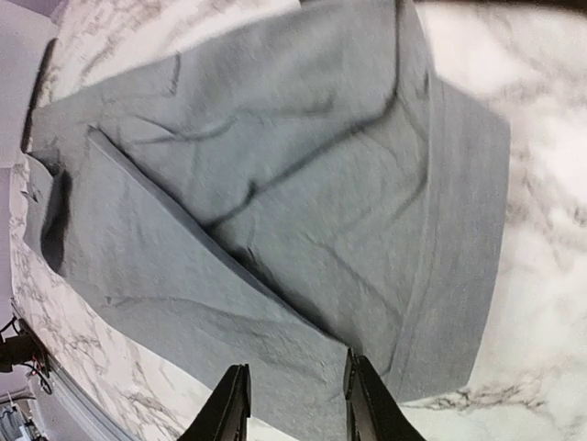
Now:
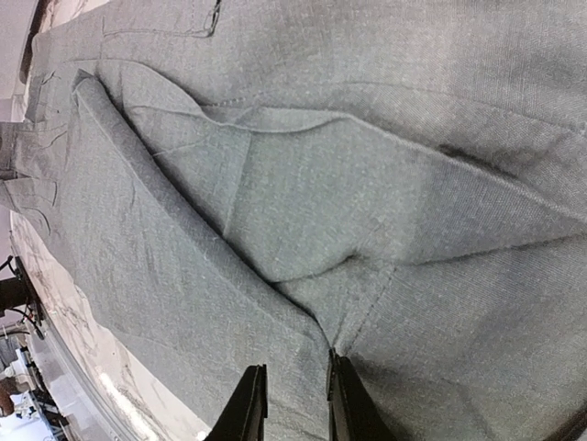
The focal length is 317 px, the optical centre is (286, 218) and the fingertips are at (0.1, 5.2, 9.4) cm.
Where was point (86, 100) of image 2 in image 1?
[96, 142]
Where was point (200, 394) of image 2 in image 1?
[203, 356]
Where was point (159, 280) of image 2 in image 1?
[145, 241]
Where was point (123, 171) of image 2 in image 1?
[121, 178]
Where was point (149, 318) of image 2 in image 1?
[140, 276]
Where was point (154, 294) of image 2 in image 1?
[142, 253]
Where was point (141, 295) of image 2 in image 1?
[134, 258]
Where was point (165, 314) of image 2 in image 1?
[151, 268]
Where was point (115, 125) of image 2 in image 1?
[116, 155]
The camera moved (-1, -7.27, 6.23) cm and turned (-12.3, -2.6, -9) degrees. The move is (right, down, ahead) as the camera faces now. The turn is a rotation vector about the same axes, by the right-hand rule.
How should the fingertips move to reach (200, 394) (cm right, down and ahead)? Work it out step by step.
In image 1: (203, 356)
Lens distortion: too large to triangulate
Depth ≈ 16.8 cm
Right of the camera ≈ -5.2 cm
Down from the camera ≈ 10.7 cm
Offset = (right, down, depth) - fingertips = (-5.2, 10.7, 16.8) - (0.1, 5.2, 9.4) = (-5.3, 5.5, 7.4) cm
Would the fingertips close on that exact spot? no
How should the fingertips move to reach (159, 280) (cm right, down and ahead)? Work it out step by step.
In image 1: (145, 241)
Lens distortion: small
Corrected for the turn = (145, 241) rotated by (12.3, 2.6, 9) degrees = (163, 152)
Shift in y = 152 - 280 = -128 px
Pixels from centre = 152 - 218 = -66 px
Depth = (focal length · move down - pixels from centre · move ahead) / shift = (317 · (-7.27) - (-66) · 6.23) / (-128) = (-2304.59 - (-411.18)) / (-128) = -1893.41 / (-128) = 14.8 cm
Right of the camera ≈ -6.4 cm
Down from the camera ≈ 3.1 cm
Offset = (right, down, depth) - fingertips = (-6.4, 3.1, 14.8) - (0.1, 5.2, 9.4) = (-6.5, -2.1, 5.4) cm
Would the fingertips close on that exact spot? no
